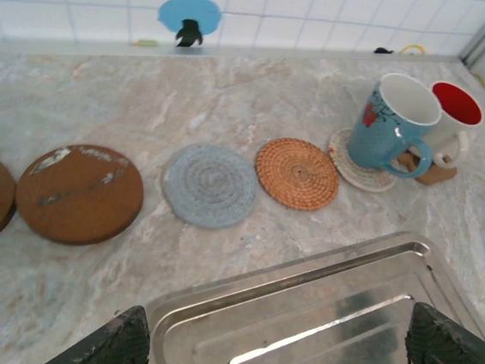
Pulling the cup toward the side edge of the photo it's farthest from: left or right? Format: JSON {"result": "left"}
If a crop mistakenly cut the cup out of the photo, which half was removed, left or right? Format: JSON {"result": "right"}
